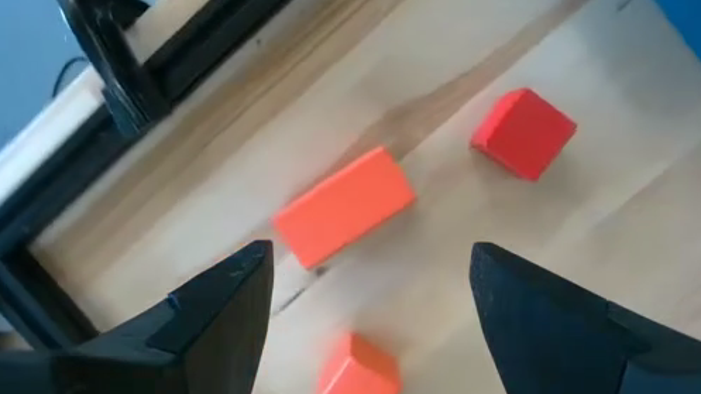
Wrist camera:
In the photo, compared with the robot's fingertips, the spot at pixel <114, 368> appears lower.
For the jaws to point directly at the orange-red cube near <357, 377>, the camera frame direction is down.
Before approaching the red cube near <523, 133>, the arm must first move 6.9cm right and 0.9cm up.
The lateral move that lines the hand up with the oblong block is 0.9cm left.
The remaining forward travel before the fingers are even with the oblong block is 8.9cm.
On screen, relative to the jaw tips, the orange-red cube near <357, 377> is lower.
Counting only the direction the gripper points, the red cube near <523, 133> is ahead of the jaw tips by 9.5cm.
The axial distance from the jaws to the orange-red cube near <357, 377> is 7.0cm.
